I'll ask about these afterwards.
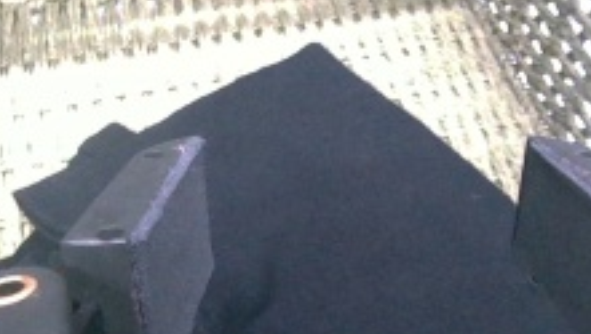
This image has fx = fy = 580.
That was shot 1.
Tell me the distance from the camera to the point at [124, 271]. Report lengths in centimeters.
7.6 cm.
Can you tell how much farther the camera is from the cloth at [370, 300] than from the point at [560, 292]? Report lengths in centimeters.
8.4 cm.
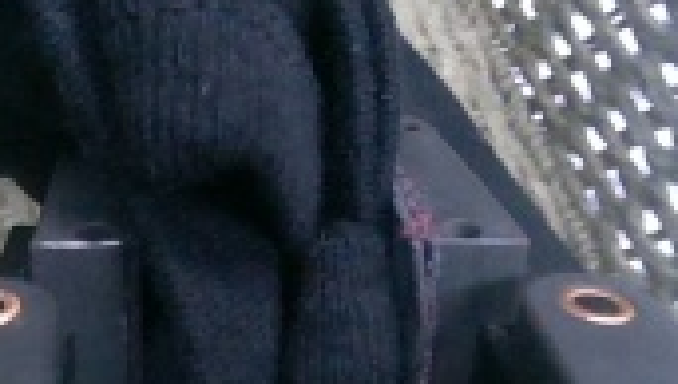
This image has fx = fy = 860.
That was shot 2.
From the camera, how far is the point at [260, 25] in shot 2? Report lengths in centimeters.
8.1 cm.
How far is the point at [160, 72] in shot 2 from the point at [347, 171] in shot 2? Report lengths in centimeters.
2.2 cm.
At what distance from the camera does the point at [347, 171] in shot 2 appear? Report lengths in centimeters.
9.0 cm.
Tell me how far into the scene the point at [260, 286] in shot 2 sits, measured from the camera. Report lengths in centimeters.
8.5 cm.
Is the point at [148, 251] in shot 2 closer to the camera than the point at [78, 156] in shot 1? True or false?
True.
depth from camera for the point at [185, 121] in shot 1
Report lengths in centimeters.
21.5 cm.
